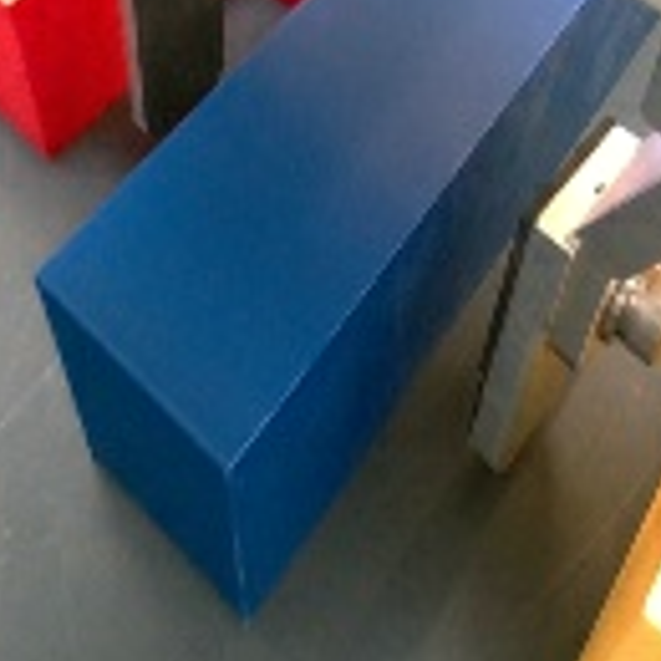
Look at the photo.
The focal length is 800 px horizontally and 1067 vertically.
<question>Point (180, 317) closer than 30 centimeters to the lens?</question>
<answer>Yes</answer>
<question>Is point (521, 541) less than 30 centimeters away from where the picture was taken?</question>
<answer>Yes</answer>
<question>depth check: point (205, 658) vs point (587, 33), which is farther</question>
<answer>Point (587, 33)</answer>
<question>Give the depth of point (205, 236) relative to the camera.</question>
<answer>11.1 centimeters</answer>
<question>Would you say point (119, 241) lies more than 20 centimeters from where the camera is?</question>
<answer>No</answer>
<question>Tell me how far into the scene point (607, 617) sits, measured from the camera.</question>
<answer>10.5 centimeters</answer>
